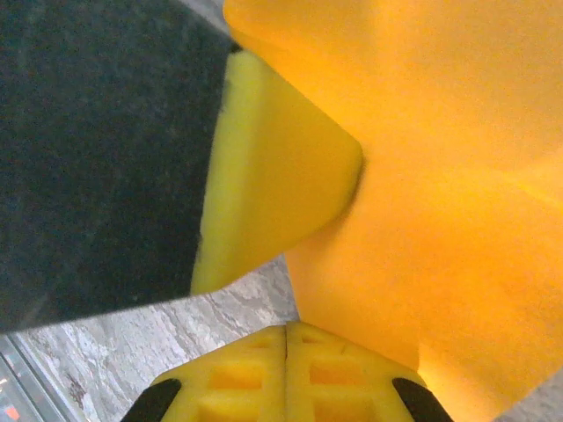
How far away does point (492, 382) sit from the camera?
0.222ft

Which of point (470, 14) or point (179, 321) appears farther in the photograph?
point (179, 321)

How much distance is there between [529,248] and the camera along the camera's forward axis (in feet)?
0.20

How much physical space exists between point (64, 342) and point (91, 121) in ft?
0.63

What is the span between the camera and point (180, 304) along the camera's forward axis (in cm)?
12.1

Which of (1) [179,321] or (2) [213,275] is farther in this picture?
(1) [179,321]

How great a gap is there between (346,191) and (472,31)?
0.04m

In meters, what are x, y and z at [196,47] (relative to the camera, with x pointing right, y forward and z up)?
(-0.010, 0.040, 0.019)

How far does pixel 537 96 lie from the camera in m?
0.06

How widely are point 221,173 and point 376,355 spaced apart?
0.05 meters

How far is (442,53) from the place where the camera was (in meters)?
0.06

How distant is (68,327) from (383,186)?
0.18m

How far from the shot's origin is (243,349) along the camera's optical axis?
7.5 cm

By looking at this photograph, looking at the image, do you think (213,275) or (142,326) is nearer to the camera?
(213,275)

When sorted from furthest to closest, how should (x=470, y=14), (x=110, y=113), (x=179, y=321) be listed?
(x=179, y=321), (x=470, y=14), (x=110, y=113)

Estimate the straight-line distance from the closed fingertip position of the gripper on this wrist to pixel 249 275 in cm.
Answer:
2.1

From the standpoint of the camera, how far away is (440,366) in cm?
7.3

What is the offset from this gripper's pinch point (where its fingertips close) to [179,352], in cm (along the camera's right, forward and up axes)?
(-3.9, 3.4, -1.7)

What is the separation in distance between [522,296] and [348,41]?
61mm

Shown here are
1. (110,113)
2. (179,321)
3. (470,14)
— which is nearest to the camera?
(110,113)

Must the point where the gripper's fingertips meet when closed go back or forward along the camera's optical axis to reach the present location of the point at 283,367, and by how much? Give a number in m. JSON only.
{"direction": "back", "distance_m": 0.025}

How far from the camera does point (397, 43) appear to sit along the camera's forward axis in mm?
68

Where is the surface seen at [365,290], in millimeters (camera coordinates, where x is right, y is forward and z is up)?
(19, 80, -18)

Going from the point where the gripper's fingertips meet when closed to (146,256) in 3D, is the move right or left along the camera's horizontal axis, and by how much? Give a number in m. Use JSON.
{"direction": "left", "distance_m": 0.020}

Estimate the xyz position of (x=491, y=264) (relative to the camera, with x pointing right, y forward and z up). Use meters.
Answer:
(0.039, 0.064, -0.010)

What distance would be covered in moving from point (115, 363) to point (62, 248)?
13.8 centimetres

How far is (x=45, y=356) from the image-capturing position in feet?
0.67
